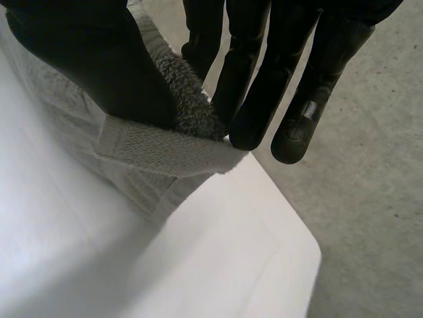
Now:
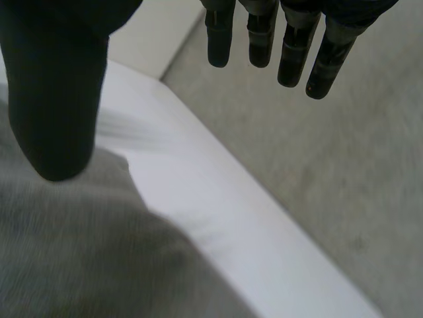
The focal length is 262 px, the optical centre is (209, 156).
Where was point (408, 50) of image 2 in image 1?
out of view
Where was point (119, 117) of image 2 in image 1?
out of view
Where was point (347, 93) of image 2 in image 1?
out of view
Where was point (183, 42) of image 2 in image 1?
out of view
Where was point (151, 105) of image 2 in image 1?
out of view
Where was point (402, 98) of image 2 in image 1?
out of view
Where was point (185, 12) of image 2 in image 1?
out of view
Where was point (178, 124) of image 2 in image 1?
out of view
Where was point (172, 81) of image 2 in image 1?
out of view
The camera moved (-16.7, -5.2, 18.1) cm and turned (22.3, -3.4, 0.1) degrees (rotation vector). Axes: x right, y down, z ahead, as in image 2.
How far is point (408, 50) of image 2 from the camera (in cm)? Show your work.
In image 1: out of view, so can't triangulate
Estimated depth ≈ 54.8 cm
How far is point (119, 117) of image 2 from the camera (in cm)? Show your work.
In image 1: out of view, so can't triangulate
Estimated depth ≈ 49.2 cm
